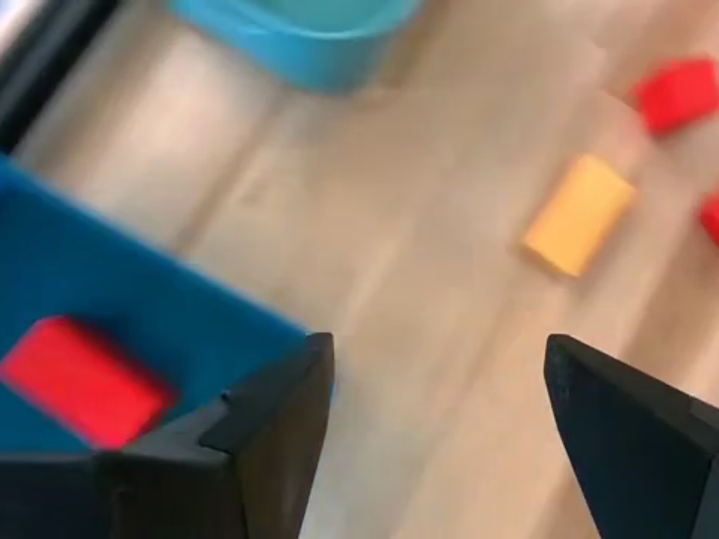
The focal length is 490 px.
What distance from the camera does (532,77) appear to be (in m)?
0.260

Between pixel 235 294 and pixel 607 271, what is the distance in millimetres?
194

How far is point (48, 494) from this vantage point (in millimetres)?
37

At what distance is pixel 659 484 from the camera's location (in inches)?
2.54

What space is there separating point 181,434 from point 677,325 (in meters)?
0.271

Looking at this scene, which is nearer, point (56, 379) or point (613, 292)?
point (56, 379)

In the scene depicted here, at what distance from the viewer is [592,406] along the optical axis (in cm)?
8.2

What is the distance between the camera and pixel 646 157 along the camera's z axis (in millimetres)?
259

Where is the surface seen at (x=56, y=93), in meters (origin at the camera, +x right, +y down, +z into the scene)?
(-0.148, -0.086, 0.251)

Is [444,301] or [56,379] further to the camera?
[444,301]

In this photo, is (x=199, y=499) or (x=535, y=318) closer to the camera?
(x=199, y=499)

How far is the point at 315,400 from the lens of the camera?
0.088 meters

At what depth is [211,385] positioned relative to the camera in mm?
241

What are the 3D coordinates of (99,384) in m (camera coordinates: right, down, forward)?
(-0.107, 0.047, 0.210)

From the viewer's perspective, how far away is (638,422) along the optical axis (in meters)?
0.069

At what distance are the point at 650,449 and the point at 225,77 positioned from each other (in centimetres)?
25.2

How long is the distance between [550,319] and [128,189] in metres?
0.224
